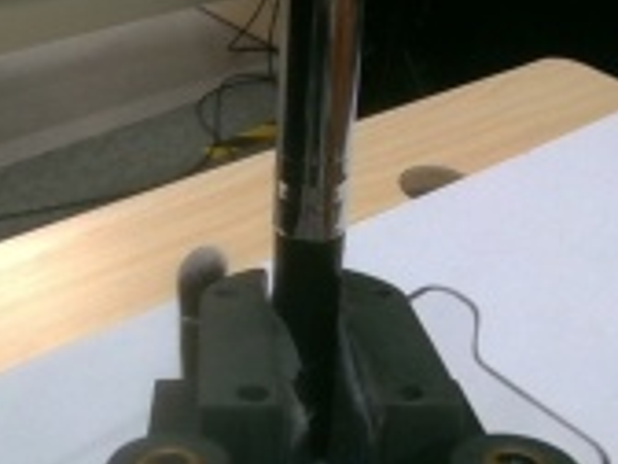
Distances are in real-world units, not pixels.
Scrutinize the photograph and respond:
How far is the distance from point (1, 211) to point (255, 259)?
1197 millimetres

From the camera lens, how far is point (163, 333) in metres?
0.321

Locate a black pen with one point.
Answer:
[314,68]

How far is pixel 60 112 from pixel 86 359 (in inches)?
62.22

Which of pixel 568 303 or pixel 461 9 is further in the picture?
pixel 461 9

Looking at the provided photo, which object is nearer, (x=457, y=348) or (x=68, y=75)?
(x=457, y=348)

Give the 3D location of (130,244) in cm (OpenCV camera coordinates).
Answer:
(-9.2, 0.7, 40.2)

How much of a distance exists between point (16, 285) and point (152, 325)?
8.6 centimetres

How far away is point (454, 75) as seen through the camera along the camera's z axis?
151.7cm

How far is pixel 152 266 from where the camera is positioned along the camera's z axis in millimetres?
391

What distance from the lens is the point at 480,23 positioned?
1428 mm

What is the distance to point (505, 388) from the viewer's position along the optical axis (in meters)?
0.331

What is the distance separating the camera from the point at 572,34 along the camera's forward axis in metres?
1.287

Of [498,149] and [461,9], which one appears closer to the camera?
[498,149]

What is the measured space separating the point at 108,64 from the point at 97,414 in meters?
1.824

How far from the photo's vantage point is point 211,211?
0.436m

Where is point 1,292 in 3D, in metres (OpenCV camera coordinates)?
(-0.144, 0.028, 0.358)

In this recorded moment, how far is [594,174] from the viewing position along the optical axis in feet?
1.600
